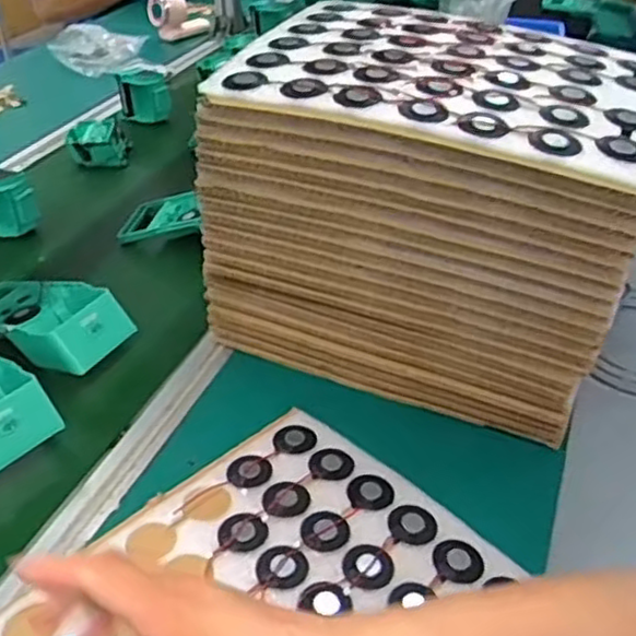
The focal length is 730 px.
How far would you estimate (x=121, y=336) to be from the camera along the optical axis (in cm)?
66.8

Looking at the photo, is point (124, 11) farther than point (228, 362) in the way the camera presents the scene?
Yes

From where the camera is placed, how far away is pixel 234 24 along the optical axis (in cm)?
141.2

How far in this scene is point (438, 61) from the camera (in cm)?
55.0

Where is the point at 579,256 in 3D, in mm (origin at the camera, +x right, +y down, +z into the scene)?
(171, -40, 480)

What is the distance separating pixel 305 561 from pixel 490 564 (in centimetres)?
12.5

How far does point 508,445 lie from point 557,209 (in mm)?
223

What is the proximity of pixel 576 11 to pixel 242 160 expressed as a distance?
1.023m

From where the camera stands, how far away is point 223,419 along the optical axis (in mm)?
617

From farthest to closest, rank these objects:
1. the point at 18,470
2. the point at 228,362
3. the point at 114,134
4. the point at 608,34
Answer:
the point at 608,34 > the point at 114,134 > the point at 228,362 > the point at 18,470

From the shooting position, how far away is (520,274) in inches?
19.92

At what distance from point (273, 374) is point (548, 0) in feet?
3.459

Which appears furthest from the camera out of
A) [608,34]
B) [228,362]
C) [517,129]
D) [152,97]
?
[608,34]

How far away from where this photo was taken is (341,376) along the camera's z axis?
25.33 inches

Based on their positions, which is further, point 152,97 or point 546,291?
point 152,97

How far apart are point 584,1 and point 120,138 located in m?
0.880

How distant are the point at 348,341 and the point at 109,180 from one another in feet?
1.708

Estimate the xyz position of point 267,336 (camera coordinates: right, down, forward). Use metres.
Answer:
(-0.045, 0.016, 0.655)

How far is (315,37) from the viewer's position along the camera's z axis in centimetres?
59.0

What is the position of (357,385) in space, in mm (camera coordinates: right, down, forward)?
(35, 59, 641)

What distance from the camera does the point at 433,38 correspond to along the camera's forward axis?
590 mm

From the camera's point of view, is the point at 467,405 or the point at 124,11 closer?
the point at 467,405

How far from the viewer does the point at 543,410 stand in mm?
563
